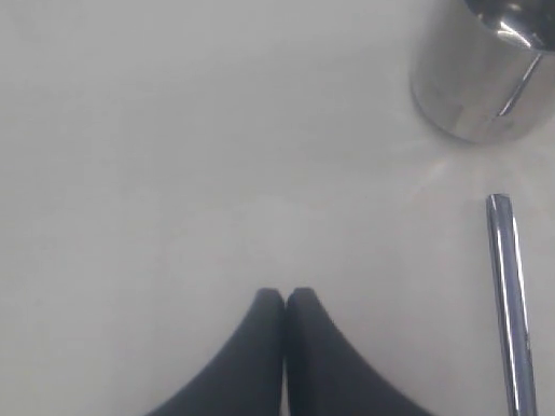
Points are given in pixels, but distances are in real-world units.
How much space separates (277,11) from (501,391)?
0.22 m

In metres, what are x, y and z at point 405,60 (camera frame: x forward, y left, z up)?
(0.274, -0.067, 0.077)

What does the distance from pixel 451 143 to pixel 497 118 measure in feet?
0.12

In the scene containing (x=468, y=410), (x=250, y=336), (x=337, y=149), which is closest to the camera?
(x=250, y=336)

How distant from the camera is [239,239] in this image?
9.78 inches

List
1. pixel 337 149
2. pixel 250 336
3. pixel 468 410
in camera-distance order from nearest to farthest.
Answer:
pixel 250 336
pixel 468 410
pixel 337 149

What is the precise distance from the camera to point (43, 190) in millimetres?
262

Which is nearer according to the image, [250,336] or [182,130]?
[250,336]

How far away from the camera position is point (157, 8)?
29.2 centimetres

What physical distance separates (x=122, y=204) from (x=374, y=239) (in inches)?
4.77

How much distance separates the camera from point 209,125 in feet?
0.88

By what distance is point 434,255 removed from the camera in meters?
0.24

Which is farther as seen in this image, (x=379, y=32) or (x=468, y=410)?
(x=379, y=32)

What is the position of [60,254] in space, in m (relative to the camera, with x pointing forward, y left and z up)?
(0.251, 0.101, -0.022)

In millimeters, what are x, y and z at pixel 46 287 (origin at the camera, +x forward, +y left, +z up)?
(247, 105, -36)

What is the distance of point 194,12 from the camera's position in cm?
29.0

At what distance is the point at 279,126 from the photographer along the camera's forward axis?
0.27 meters

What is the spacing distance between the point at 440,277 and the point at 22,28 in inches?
10.00

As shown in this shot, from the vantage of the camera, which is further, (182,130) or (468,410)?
(182,130)

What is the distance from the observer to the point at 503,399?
220 mm

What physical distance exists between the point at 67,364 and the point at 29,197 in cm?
8.2

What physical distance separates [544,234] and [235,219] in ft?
0.47

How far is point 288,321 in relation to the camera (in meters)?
0.10
